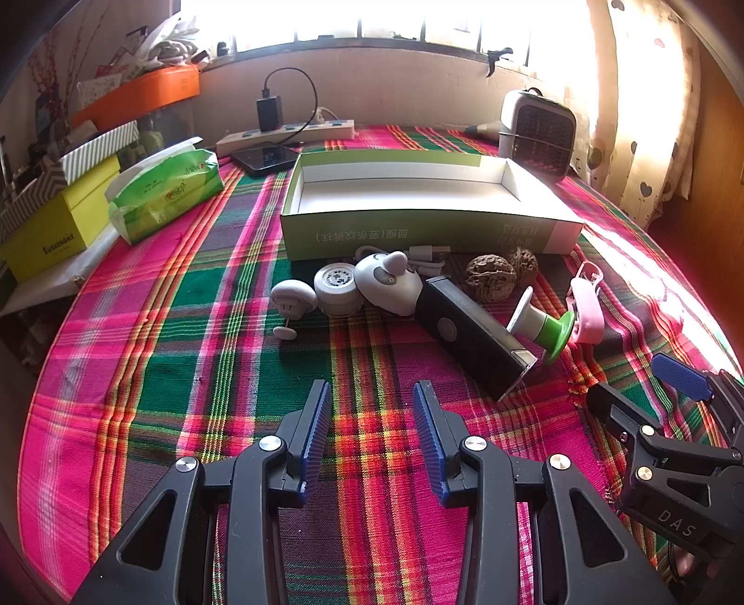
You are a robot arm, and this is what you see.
Q: Viewed in portrait after a clockwise quarter-turn, does the green tissue pack at (168, 191) lie toward the top or bottom?
[1] bottom [2] top
A: 2
Q: If sunlight bounced off a mirror at the white plug at (293, 298) and landed on the pink folding fan at (587, 310), which way in the frame would the reflected light travel, left or right?
[1] left [2] right
A: 2
Q: If a robot asked for the leftmost of the green-and-white spool at (547, 326) and the white plug at (293, 298) picked the green-and-white spool at (547, 326), did it make a mistake?
[1] no [2] yes
A: 2
Q: Moving a pointer rightward across the image, is the green tissue pack at (168, 191) reached after the power strip at (284, 135)?
[1] yes [2] no
A: 2
Q: If the arm was aimed at the white mouse-shaped gadget at (388, 284) but stopped at the green-and-white spool at (547, 326), on which side of its target did it miss, right or left?
[1] right [2] left
A: 1
Q: Of the green tissue pack at (168, 191) and the white mouse-shaped gadget at (388, 284), is the green tissue pack at (168, 191) the one that isn't nearer the camera?
[1] yes [2] no
A: 1
